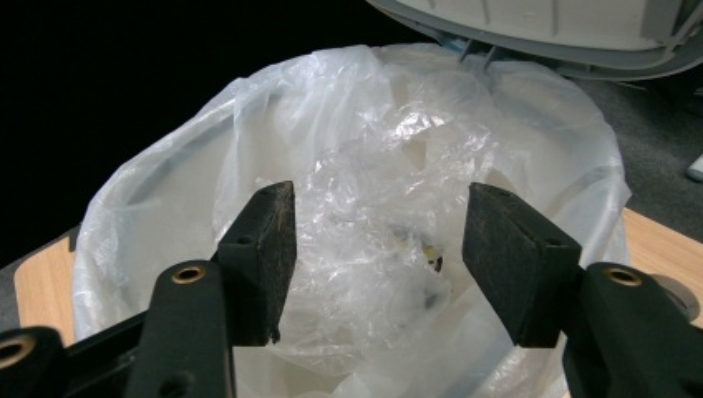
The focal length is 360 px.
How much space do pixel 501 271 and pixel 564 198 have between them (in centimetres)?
7.6

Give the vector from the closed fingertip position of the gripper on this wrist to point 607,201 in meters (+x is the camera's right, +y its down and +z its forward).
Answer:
(0.080, -0.006, 0.011)

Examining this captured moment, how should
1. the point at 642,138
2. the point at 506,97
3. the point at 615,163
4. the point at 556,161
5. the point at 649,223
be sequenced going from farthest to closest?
1. the point at 642,138
2. the point at 649,223
3. the point at 506,97
4. the point at 556,161
5. the point at 615,163

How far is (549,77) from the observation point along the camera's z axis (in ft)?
0.53

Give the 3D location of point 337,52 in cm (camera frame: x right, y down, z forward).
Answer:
(-0.8, -8.9, 21.9)

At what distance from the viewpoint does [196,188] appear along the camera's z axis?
194mm

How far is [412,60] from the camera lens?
0.21 metres

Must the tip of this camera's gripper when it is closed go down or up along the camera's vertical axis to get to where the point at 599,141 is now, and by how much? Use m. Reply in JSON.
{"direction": "up", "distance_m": 0.029}

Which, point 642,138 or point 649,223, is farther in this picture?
point 642,138

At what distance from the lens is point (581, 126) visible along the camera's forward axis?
0.494 ft

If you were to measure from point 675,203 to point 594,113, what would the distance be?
4.372 feet

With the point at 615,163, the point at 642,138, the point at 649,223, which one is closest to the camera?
the point at 615,163

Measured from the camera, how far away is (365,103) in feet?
0.70

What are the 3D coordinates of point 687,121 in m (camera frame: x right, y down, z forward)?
(1.264, -0.289, 1.346)

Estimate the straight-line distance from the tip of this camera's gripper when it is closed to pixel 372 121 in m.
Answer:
0.11

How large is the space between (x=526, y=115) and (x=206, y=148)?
0.547 feet

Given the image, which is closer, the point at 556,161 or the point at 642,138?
the point at 556,161

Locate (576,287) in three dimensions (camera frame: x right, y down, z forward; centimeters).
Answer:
(4.6, 1.8, 7.3)

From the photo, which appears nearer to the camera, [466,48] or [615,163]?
[615,163]

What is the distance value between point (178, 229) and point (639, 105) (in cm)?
182.0

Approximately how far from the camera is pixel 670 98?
131.7 centimetres

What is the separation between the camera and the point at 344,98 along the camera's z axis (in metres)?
0.21

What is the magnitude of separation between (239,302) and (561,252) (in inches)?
2.61

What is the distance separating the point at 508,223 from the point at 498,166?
4.32 inches

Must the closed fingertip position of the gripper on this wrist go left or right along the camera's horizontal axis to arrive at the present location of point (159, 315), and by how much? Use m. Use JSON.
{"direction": "left", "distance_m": 0.040}

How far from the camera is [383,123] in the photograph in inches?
8.24

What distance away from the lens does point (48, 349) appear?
0.06 metres
